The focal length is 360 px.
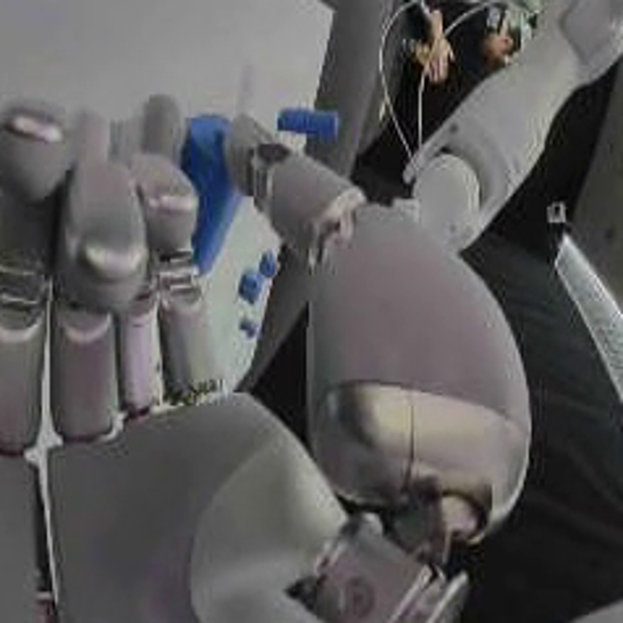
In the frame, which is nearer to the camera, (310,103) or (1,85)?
(1,85)

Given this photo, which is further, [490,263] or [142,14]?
[490,263]

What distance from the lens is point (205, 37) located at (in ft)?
0.458

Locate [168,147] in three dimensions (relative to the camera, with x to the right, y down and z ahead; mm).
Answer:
(-67, -61, 149)

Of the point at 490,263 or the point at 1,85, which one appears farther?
the point at 490,263

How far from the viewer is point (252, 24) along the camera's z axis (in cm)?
17.1

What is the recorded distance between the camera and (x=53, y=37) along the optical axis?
74mm

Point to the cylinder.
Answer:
(213, 187)

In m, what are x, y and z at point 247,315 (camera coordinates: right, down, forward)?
(-0.067, 0.004, 0.372)

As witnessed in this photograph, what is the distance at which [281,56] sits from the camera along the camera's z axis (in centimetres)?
21.9

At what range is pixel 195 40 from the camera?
0.134m

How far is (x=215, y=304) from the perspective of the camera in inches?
11.05

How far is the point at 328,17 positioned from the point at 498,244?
9.094ft

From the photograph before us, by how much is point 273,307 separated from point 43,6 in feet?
1.492

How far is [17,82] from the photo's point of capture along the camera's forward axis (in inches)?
2.74

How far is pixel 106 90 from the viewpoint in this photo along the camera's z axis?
0.103 metres

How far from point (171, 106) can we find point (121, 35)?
42mm

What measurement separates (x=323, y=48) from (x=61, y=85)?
0.268 meters
